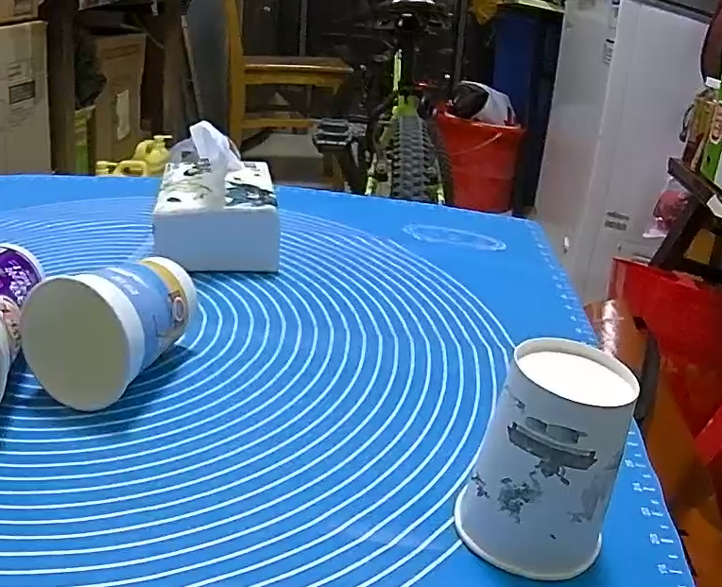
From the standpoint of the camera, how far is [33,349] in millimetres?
325

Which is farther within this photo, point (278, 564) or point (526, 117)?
point (526, 117)

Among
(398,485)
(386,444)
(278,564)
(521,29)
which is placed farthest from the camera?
(521,29)

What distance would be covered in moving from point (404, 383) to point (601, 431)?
161 millimetres

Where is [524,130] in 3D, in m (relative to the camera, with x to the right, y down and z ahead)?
(0.539, -0.548, 2.250)

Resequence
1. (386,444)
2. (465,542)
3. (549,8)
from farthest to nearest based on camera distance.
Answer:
(549,8)
(386,444)
(465,542)

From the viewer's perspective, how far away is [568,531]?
0.844ft

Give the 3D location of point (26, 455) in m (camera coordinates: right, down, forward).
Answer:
(-0.156, 0.071, 0.297)

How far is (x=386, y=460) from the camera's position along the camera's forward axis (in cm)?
32.5

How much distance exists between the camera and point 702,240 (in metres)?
1.297

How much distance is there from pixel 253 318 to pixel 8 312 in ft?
0.553

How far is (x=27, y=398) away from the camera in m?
0.339

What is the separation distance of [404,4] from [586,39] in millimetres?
766

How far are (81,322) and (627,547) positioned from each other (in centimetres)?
27.3

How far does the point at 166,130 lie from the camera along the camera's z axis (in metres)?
2.100

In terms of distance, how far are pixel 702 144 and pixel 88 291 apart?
1164mm

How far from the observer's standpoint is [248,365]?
1.290ft

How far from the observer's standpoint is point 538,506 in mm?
256

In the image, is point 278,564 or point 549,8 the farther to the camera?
point 549,8

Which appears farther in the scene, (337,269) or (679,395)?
(679,395)

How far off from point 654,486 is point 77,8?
4.398 ft

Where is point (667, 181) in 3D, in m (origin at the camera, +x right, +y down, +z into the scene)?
(0.672, -0.275, 1.450)

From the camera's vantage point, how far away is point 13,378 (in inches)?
14.06
